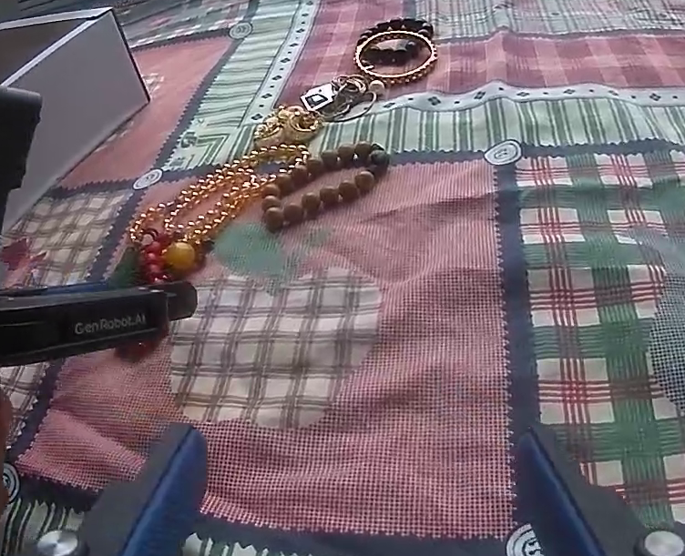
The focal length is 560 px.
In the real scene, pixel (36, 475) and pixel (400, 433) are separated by 178 millimetres, point to point.
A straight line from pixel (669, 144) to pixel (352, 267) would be 220 millimetres long.
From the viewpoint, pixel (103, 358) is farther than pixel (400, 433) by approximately 58 millimetres.
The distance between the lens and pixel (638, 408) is 210 millimetres.
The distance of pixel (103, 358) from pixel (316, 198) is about 152 millimetres.
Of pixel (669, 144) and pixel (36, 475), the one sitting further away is pixel (669, 144).
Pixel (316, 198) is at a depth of 325 millimetres.
